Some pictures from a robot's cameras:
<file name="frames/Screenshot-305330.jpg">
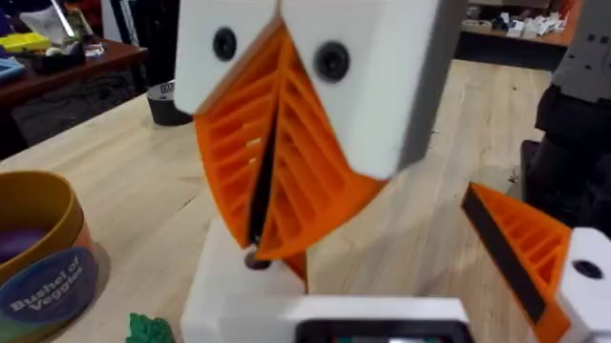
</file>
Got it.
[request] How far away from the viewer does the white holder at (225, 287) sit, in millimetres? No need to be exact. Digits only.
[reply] 120
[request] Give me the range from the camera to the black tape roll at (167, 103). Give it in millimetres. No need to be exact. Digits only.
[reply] 591
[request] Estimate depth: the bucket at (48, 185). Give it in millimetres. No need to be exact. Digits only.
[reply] 336
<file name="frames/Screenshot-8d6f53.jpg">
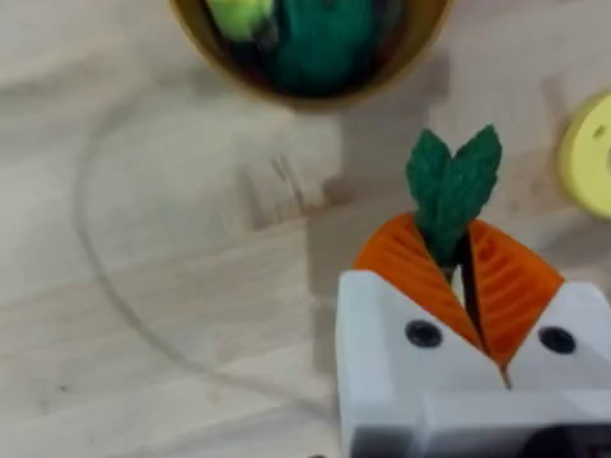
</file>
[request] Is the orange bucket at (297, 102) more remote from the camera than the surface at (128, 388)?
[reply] no
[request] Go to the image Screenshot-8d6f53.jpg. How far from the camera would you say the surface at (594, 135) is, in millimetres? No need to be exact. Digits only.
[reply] 313
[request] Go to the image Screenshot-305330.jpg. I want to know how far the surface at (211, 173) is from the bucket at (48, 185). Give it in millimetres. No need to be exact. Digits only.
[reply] 272
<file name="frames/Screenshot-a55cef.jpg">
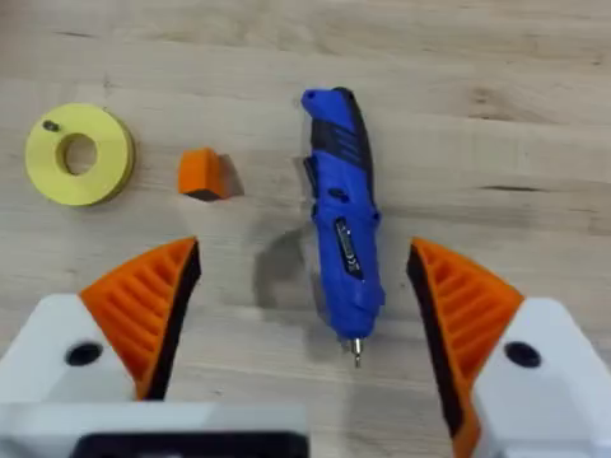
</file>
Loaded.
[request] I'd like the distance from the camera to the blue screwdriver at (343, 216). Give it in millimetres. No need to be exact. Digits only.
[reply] 372
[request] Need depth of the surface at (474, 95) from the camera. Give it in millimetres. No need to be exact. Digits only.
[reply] 414
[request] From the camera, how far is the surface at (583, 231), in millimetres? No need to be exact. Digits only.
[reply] 413
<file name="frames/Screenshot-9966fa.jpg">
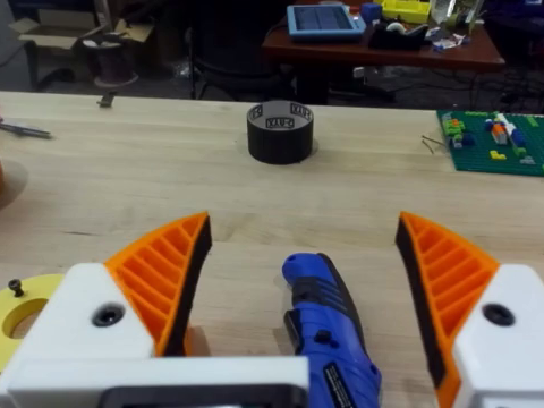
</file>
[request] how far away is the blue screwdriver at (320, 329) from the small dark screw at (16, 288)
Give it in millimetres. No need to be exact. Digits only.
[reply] 242
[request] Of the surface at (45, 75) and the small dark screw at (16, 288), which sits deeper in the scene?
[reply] surface at (45, 75)
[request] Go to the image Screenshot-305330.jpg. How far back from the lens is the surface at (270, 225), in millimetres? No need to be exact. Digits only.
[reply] 143
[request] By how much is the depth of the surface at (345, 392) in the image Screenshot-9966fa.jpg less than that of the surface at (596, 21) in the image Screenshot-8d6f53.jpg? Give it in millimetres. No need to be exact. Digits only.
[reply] 63
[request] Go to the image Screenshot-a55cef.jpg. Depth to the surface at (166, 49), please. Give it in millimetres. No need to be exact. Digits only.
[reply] 413
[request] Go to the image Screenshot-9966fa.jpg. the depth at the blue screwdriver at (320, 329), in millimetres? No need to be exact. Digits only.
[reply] 291
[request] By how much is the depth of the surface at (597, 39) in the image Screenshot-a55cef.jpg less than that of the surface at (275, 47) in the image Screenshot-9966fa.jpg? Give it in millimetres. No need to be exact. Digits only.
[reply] 802
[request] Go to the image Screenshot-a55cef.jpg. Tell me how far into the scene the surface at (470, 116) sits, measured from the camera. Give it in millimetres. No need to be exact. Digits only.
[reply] 414
